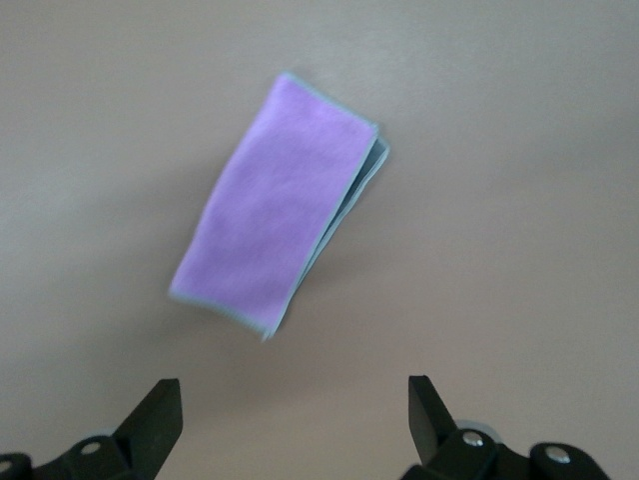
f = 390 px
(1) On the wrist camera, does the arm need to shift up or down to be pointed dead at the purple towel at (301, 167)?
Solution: up
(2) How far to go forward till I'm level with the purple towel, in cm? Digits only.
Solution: 22.2
